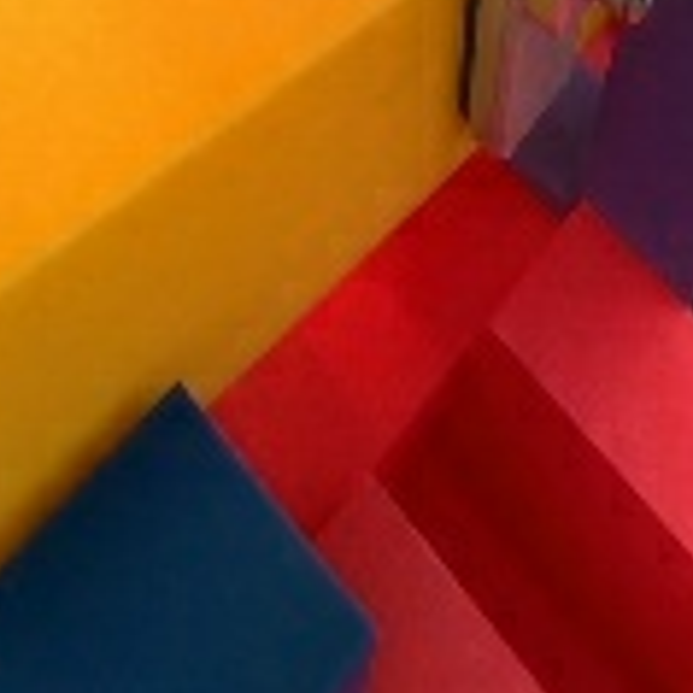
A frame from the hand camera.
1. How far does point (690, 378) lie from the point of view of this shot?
18.2 centimeters.
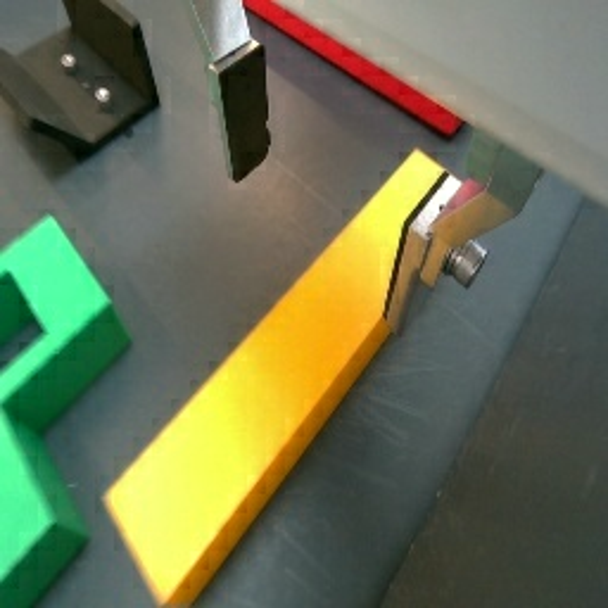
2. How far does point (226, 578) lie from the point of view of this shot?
15.5 centimeters.
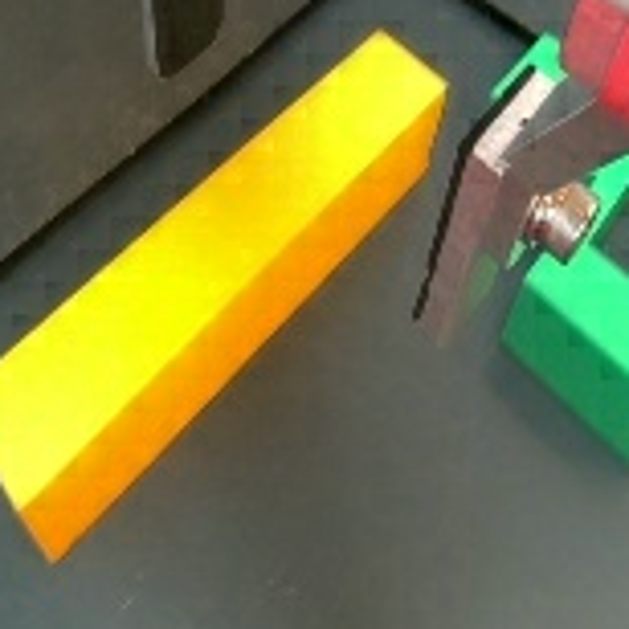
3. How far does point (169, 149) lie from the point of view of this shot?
28.7 centimeters.
